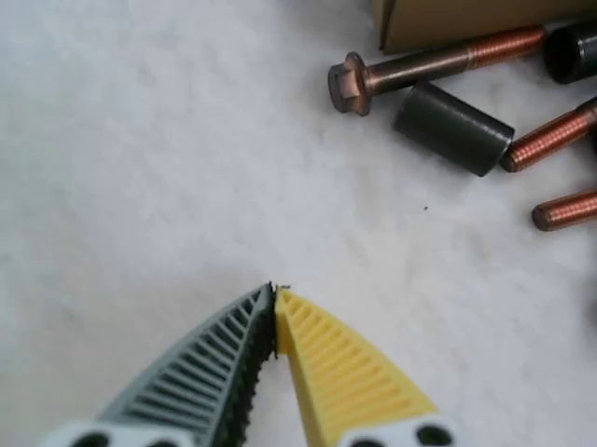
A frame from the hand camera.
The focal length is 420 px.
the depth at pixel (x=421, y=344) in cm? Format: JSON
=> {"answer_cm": 14.1}
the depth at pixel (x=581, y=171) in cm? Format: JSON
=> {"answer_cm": 14.5}
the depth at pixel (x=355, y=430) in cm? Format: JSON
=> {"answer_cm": 7.8}
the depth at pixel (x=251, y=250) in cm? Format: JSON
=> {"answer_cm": 14.8}
